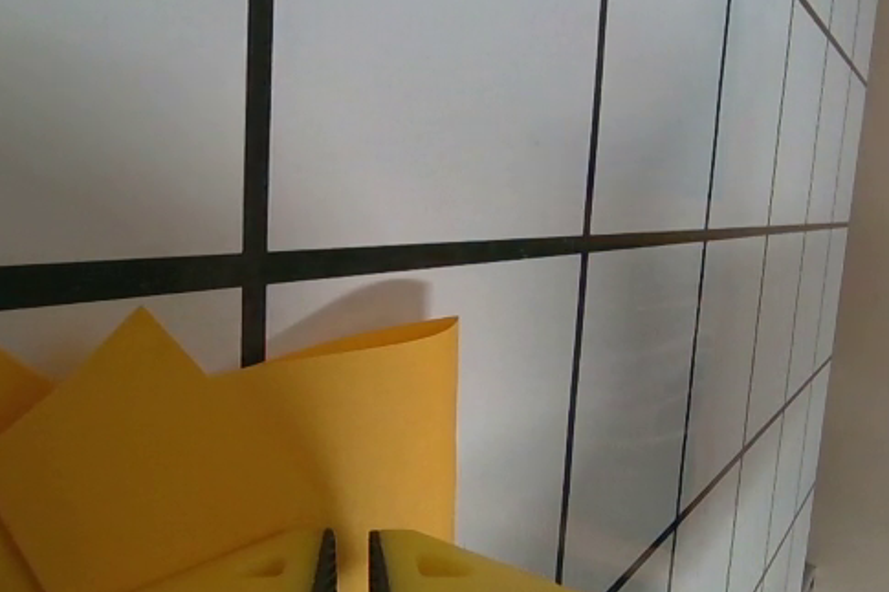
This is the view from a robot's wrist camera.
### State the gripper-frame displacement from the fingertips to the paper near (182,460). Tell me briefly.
That's 0.018 metres left, 0.023 metres up and 0.008 metres back.

